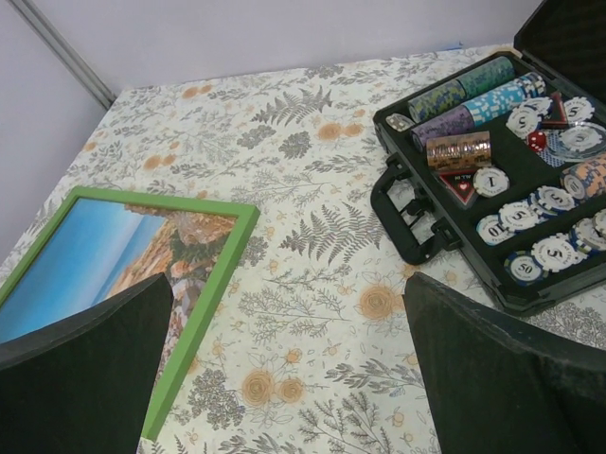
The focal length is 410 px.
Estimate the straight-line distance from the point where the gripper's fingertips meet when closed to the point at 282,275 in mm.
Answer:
403

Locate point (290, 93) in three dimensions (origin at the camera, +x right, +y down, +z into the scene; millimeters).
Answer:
(-25, -252, 774)

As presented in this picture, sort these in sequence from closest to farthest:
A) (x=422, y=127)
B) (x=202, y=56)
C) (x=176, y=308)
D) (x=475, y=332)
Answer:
(x=475, y=332), (x=422, y=127), (x=176, y=308), (x=202, y=56)

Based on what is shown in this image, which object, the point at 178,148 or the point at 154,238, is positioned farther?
the point at 178,148

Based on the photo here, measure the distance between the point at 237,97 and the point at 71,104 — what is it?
43.7cm

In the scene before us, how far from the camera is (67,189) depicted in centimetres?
84.0

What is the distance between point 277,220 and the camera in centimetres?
60.6

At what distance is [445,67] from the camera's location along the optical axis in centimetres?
67.6

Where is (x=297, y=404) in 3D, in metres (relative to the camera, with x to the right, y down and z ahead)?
(-0.006, 0.196, 0.448)

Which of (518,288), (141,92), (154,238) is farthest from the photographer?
(141,92)

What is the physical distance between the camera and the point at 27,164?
0.859 m

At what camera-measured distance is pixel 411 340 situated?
1.475 feet

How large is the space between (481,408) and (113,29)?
991 mm

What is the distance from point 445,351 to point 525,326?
24mm

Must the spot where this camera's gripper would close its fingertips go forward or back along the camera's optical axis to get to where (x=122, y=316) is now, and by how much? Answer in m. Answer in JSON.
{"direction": "back", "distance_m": 0.044}

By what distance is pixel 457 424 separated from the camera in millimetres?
104

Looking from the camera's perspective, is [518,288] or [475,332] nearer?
[475,332]

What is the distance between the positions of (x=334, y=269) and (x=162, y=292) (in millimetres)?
403

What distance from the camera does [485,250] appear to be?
0.426 m

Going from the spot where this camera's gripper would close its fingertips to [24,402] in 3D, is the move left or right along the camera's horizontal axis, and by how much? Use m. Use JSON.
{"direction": "left", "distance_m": 0.041}

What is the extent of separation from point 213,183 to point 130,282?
0.694 feet

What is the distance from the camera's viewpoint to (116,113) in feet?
3.121

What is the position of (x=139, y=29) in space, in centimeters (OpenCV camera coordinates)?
(-33.8, -40.8, 83.3)

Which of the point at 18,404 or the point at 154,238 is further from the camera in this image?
the point at 154,238

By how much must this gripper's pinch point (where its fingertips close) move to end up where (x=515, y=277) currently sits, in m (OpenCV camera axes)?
(0.217, 0.030, 0.262)

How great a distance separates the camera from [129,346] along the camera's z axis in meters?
0.109

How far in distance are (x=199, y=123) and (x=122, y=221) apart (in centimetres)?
24.9
